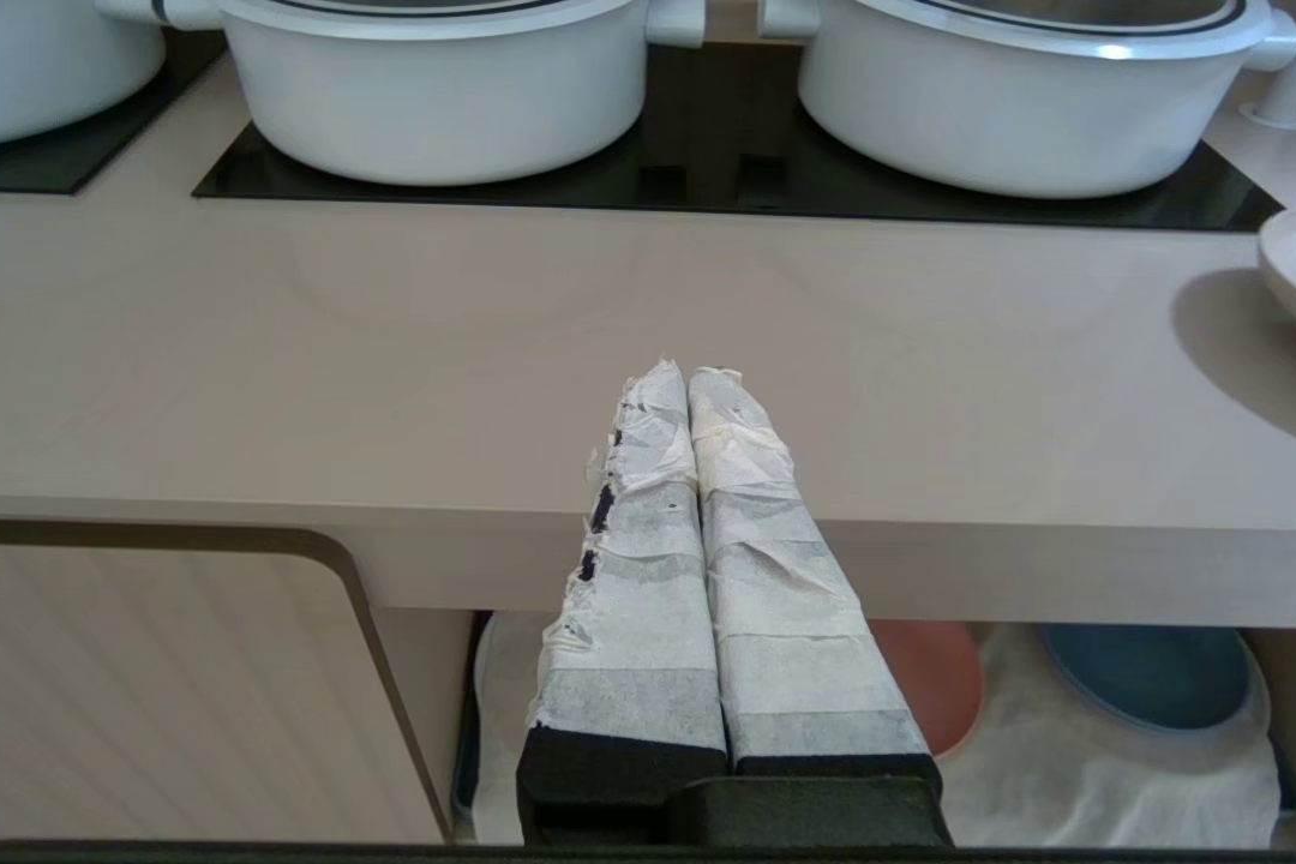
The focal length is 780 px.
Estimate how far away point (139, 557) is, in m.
0.39
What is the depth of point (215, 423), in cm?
39.7
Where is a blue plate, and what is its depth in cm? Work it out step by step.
Position in the image: (1161, 673)
Endpoints: (1066, 676), (1249, 681)
Span in the image = sqrt((1249 - 1066)**2 + (681 - 676)**2) = 183 px
Physical span ~ 17.9 cm
Distance = focal length * physical span / span in the image = 780 * 17.9 / 183 = 76.3 cm
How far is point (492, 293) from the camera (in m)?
0.48
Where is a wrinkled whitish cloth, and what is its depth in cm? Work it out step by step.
Position in the image: (1065, 778)
Endpoints: (971, 735), (1266, 737)
Span in the image = sqrt((1266 - 971)**2 + (737 - 735)**2) = 295 px
Physical span ~ 27.7 cm
Distance = focal length * physical span / span in the image = 780 * 27.7 / 295 = 73.2 cm
